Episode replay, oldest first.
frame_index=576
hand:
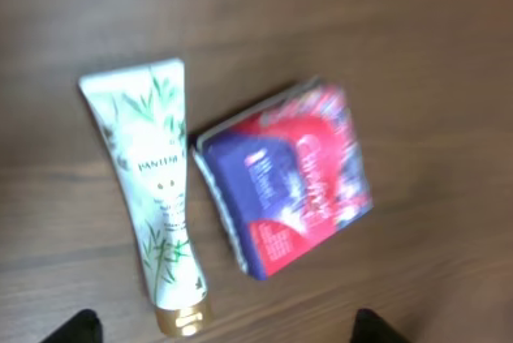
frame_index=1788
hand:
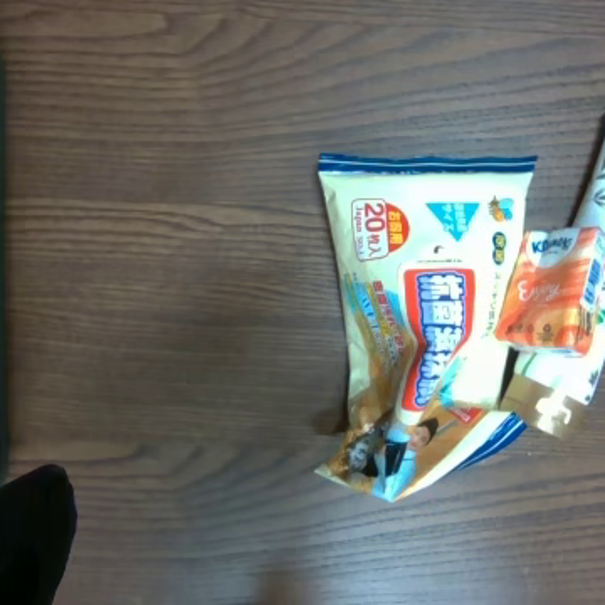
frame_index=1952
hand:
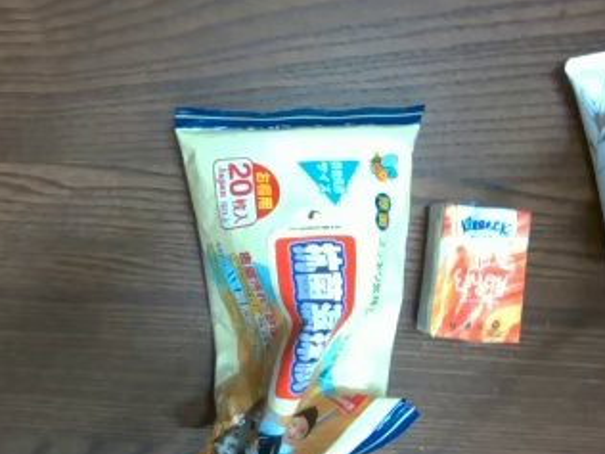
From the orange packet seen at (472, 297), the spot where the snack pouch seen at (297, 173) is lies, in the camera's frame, 10 centimetres left, 7 centimetres up and 1 centimetre back.
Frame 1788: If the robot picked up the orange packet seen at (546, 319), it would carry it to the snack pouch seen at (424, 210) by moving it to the left in the frame.
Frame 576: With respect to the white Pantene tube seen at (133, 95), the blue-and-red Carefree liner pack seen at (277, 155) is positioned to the right in the frame.
